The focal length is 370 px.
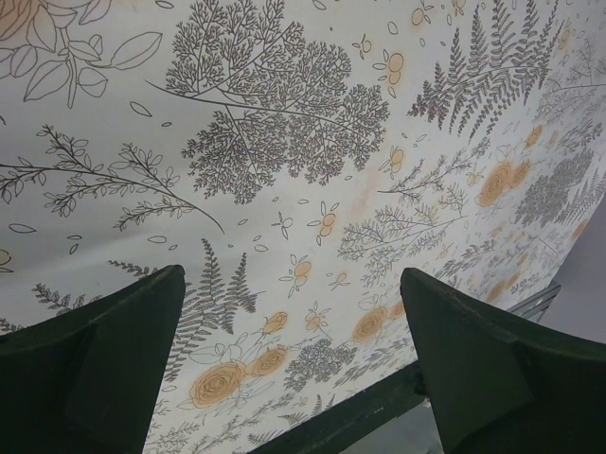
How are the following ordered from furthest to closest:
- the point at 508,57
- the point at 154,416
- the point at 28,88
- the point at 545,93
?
the point at 545,93, the point at 508,57, the point at 154,416, the point at 28,88

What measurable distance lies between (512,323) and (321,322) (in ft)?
0.679

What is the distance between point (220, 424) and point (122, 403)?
0.207m

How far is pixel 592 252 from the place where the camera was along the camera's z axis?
63.3 centimetres

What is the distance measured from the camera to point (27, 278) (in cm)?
14.7

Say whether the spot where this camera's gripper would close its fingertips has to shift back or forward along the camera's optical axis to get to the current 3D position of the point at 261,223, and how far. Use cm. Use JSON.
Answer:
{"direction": "forward", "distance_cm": 5.2}

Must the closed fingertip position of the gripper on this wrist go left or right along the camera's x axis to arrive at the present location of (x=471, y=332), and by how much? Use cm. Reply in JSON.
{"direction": "right", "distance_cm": 4.5}

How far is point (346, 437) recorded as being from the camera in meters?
0.451

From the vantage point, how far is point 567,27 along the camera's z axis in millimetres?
276

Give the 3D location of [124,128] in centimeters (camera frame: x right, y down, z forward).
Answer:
(-6.5, -3.9, 14.0)

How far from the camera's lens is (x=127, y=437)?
3.96 inches

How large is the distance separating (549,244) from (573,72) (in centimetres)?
29.7

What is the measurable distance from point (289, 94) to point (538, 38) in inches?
8.31

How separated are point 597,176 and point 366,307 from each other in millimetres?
419

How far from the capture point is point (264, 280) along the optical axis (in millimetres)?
226

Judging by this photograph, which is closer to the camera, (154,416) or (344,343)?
(154,416)

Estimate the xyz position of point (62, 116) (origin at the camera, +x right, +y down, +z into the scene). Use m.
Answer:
(-0.080, -0.039, 0.127)

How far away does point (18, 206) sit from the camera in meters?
0.132

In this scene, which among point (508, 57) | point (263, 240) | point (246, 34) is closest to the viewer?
point (246, 34)

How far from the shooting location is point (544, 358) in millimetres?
65

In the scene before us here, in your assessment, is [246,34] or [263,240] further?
[263,240]

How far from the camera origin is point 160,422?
23.7cm

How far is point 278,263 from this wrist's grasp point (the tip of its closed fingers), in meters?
0.077

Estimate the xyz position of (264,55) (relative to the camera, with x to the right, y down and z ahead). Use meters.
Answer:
(-0.013, -0.074, 0.156)

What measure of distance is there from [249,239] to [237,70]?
0.286ft

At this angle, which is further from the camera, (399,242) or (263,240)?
(399,242)

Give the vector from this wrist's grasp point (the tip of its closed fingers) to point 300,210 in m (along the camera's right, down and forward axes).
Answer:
(0.004, -0.029, 0.064)
